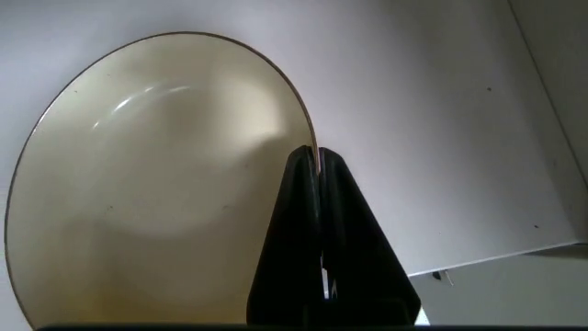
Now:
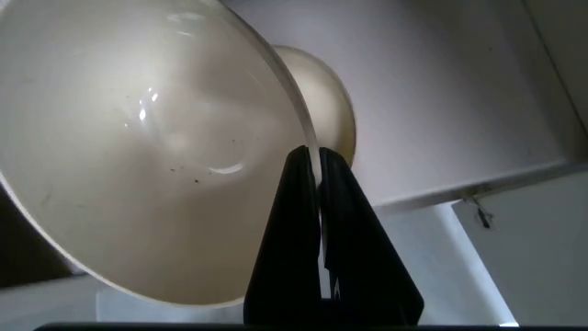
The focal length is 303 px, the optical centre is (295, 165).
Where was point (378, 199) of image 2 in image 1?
hidden
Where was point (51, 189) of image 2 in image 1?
out of view
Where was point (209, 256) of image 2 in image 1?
out of view
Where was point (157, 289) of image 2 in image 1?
out of view
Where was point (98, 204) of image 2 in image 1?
out of view
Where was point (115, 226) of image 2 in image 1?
out of view
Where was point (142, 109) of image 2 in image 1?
out of view
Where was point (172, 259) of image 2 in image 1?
out of view
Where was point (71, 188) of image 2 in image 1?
out of view
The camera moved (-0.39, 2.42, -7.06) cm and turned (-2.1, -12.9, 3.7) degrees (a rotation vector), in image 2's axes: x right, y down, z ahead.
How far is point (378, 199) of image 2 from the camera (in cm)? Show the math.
Match in image 1: hidden, so can't triangulate
Estimated depth: about 22.3 cm
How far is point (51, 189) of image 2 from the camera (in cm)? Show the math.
Match in image 1: out of view, so can't triangulate
Estimated depth: about 16.3 cm
